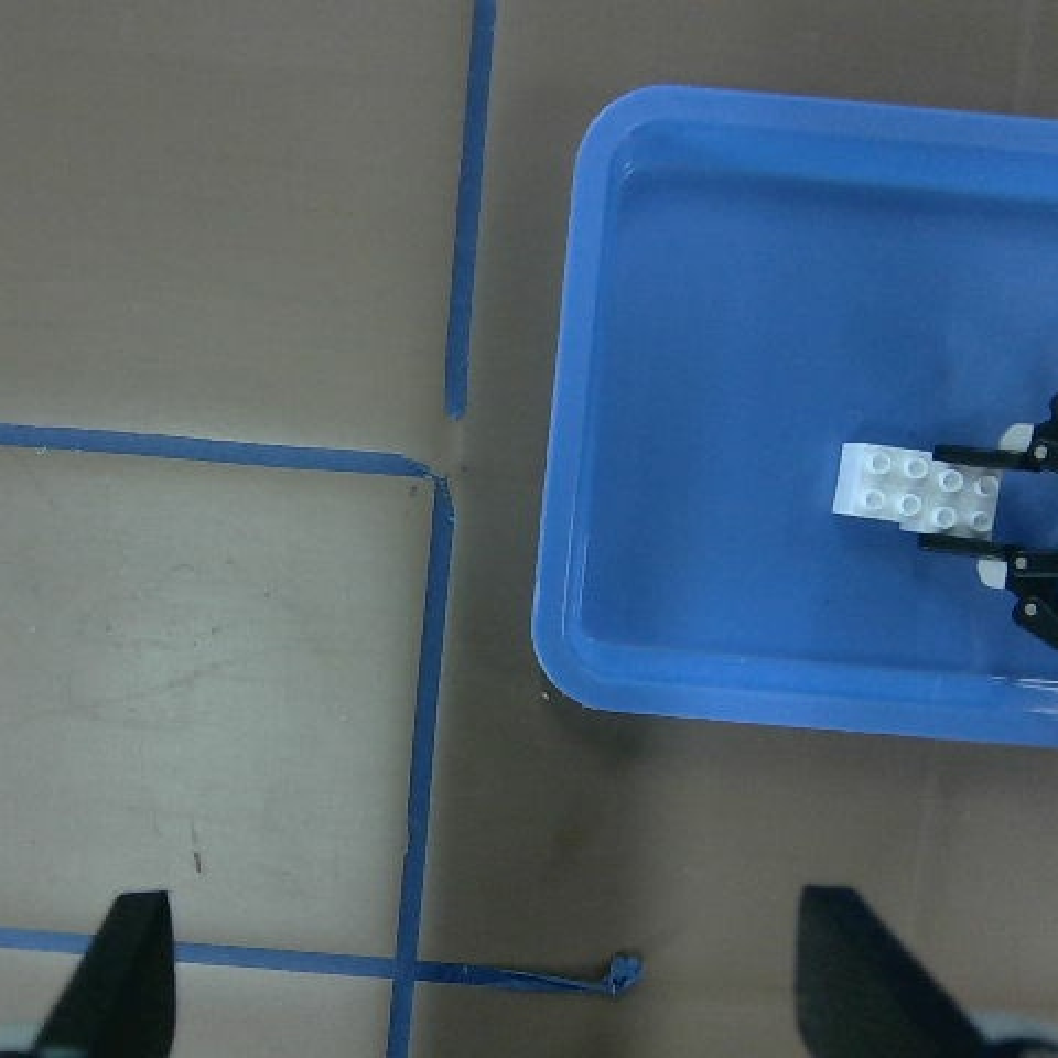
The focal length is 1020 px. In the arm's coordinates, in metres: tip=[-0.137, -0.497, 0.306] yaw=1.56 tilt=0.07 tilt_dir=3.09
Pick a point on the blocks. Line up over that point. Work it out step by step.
Blocks: pixel (918, 492)
Where the gripper would land: (442, 629)
Error right in the image ≈ 0.210 m
Error up in the image ≈ 0.060 m
Image right, in the arm's axes = (cos(yaw), sin(yaw)) = (cos(1.56), sin(1.56)) = (0.011, 1.000)
Image up, in the arm's axes = (-sin(yaw), cos(yaw)) = (-1.000, 0.011)
Move = error right * image right + error up * image up = 0.210 * (0.011, 1.000) + 0.060 * (-1.000, 0.011) = (-0.058, 0.211) m
Goal = tip + move = (-0.137, -0.497) + (-0.058, 0.211) = (-0.195, -0.286) m
Distance to move = sqrt((-0.058)^2 + 0.211^2) = 0.219 m
Already lined up (within 0.02 m)? 0.219 >= 0.02, so no
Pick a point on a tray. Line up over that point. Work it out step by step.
Tray: pixel (583, 441)
Where the gripper would land: (442, 629)
Error right in the image ≈ 0.062 m
Error up in the image ≈ 0.085 m
Image right, in the arm's axes = (cos(yaw), sin(yaw)) = (cos(1.56), sin(1.56)) = (0.011, 1.000)
Image up, in the arm's axes = (-sin(yaw), cos(yaw)) = (-1.000, 0.011)
Move = error right * image right + error up * image up = 0.062 * (0.011, 1.000) + 0.085 * (-1.000, 0.011) = (-0.084, 0.063) m
Goal = tip + move = (-0.137, -0.497) + (-0.084, 0.063) = (-0.221, -0.434) m
Distance to move = sqrt((-0.084)^2 + 0.063^2) = 0.105 m
Already lined up (within 0.02 m)? 0.105 >= 0.02, so no
